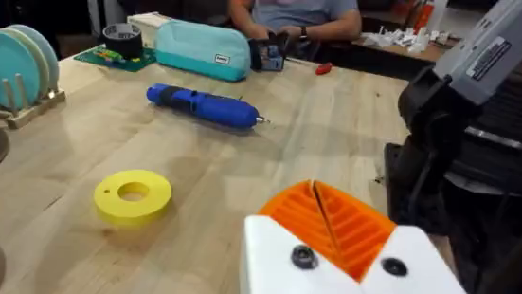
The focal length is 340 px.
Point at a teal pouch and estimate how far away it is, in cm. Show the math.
Pixel: (203, 48)
Edges: (153, 41), (250, 58)
Size in the image = sqrt((250 - 153)^2 + (58 - 41)^2) = 98 px
True size ≈ 23.0 cm
Distance from the camera = focal length * true size / size in the image = 340 * 23.0 / 98 = 79.8 cm
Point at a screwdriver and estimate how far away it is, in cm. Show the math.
Pixel: (203, 104)
Edges: (147, 90), (261, 120)
Size in the image = sqrt((261 - 147)^2 + (120 - 90)^2) = 118 px
True size ≈ 21.4 cm
Distance from the camera = focal length * true size / size in the image = 340 * 21.4 / 118 = 61.7 cm
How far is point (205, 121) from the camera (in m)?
0.602
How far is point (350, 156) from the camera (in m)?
0.555
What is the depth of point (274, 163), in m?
0.515
